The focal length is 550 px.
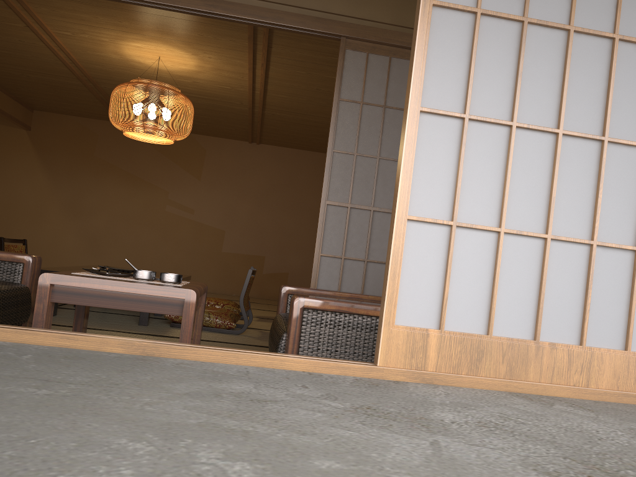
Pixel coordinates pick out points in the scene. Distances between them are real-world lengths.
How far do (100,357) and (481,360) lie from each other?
0.94 m

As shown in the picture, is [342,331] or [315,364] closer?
[315,364]

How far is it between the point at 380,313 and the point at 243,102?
18.7 ft

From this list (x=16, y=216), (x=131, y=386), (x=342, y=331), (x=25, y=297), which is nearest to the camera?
(x=131, y=386)

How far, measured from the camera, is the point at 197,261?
8.81 metres

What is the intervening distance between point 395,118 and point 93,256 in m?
6.43

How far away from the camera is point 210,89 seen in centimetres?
631

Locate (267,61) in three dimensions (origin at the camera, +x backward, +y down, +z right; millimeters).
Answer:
(-5200, -1778, -478)

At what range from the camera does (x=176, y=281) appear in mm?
2112

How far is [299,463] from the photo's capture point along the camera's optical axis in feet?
2.41

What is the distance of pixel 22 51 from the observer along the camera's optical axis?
5.79 metres

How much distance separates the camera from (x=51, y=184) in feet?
28.1

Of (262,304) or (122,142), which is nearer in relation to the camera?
(262,304)

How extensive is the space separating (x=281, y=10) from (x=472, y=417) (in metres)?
2.59

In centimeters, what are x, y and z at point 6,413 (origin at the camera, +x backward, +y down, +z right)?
(-79, 24, -45)

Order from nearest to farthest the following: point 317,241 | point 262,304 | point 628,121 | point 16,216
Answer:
point 317,241 → point 628,121 → point 262,304 → point 16,216

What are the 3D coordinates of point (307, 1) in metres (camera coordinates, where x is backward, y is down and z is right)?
(-3.14, -1.41, -0.06)

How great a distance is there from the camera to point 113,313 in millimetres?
4841

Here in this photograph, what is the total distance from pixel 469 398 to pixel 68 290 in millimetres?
1407

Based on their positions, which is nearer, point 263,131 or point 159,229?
point 263,131

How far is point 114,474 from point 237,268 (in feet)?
27.3

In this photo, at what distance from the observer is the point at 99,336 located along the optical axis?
1.33 m

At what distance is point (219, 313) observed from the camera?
4557 mm
